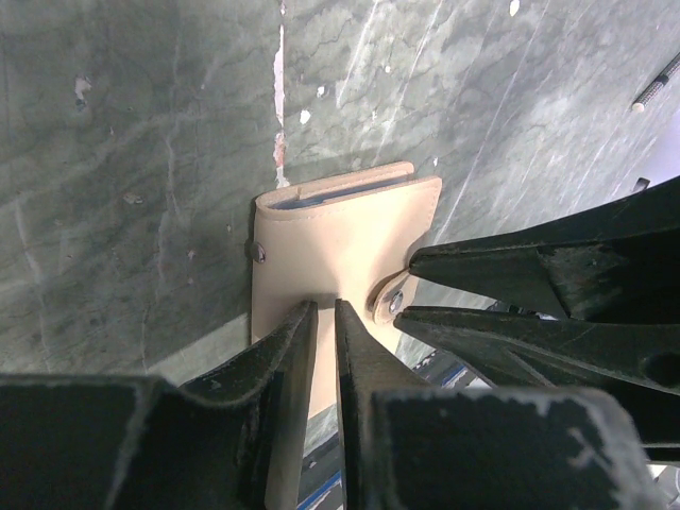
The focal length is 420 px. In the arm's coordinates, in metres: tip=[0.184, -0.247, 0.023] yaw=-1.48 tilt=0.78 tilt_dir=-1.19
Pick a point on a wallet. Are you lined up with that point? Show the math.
Wallet: at (334, 238)
Spot straight below the gripper: (334, 303)
Gap right in the picture ≈ 0.002 m
Gap up in the picture ≈ 0.028 m
Picture right, in the arm's axes = (cos(yaw), sin(yaw)) = (cos(-1.48), sin(-1.48)) = (0.091, -0.996)
Picture up, in the arm's axes = (-sin(yaw), cos(yaw)) = (0.996, 0.091)
Move = gap right * picture right + gap up * picture up = 0.002 * (0.091, -0.996) + 0.028 * (0.996, 0.091) = (0.028, 0.001) m
Target = tip + move = (0.184, -0.247) + (0.028, 0.001) = (0.212, -0.246) m
Length of the move = sqrt(0.028^2 + 0.001^2) = 0.028 m
Lined up (within 0.02 m)? 0.028 >= 0.02, so no
